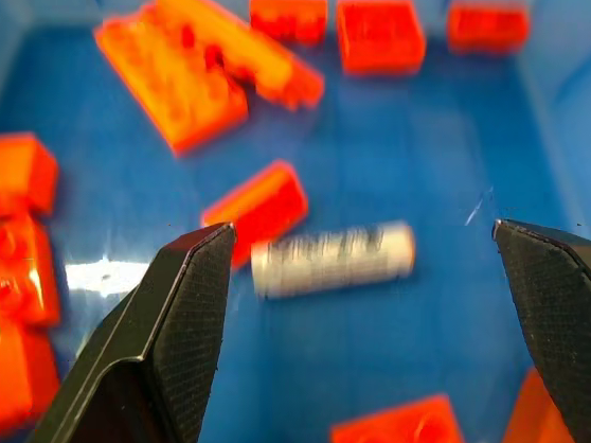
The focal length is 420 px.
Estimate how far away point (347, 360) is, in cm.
12.2
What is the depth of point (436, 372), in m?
0.122
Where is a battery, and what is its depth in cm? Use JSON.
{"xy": [334, 259], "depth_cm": 12.8}
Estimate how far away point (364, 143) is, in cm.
16.1
